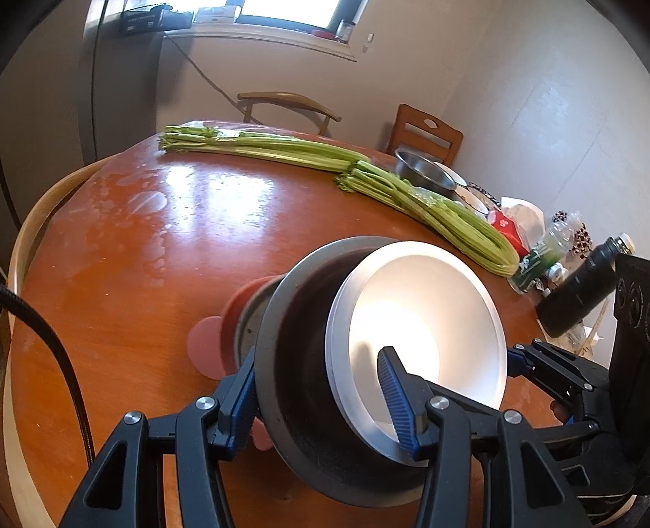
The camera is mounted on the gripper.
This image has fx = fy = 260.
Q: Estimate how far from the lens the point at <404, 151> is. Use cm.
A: Estimated at 57.5 cm.
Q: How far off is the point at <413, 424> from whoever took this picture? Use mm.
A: The point at <413, 424> sits about 66 mm away.
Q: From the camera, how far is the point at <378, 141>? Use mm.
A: Roughly 1348 mm.
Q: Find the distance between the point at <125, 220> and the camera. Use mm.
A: The camera is 262 mm from the point at <125, 220>.
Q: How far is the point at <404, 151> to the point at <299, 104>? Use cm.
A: Just about 75.2 cm.
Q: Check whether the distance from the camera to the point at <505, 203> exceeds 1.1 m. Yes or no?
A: No.
